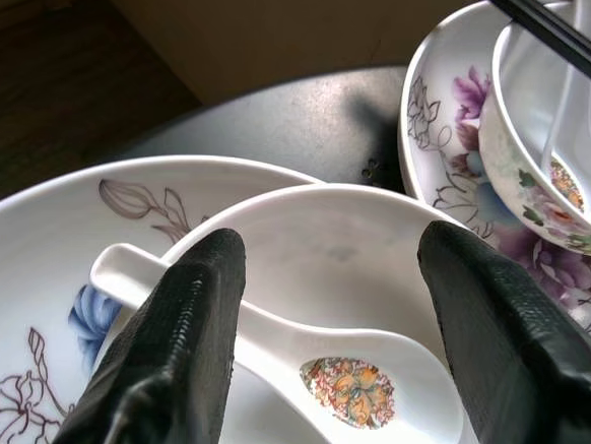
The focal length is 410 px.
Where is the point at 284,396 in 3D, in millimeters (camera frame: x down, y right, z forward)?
(57, -3, 136)

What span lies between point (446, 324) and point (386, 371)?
0.066m

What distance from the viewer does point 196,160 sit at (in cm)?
14.2

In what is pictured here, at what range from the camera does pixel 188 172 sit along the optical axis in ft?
0.476

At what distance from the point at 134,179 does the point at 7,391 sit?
78 mm

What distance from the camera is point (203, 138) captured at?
0.199 m

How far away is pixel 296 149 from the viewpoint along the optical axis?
207mm

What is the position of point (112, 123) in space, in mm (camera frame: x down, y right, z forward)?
(-221, -411, 926)

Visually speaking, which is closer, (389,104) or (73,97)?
(389,104)

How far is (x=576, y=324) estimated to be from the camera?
0.205 feet

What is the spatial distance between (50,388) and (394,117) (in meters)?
0.196

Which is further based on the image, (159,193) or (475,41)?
(475,41)

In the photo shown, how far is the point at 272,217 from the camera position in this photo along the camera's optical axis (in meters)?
0.136

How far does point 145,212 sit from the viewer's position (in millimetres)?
150

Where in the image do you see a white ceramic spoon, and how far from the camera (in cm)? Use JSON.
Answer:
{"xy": [310, 365], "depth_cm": 14.9}

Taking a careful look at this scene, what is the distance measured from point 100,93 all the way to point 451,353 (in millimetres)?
1032

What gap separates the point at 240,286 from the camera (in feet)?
0.335

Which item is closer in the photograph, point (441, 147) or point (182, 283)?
point (182, 283)
